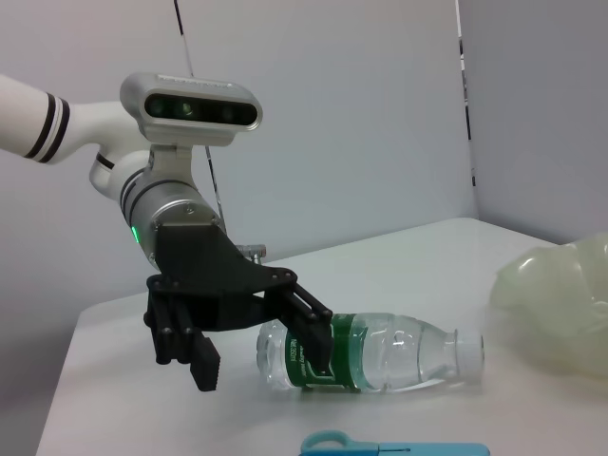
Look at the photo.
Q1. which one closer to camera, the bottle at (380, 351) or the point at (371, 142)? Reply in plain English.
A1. The closer one is the bottle at (380, 351).

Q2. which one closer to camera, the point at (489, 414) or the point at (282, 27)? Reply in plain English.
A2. The closer one is the point at (489, 414).

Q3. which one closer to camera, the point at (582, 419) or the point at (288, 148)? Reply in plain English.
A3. The closer one is the point at (582, 419).

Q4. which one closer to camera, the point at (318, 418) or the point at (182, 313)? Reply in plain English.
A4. The closer one is the point at (182, 313).

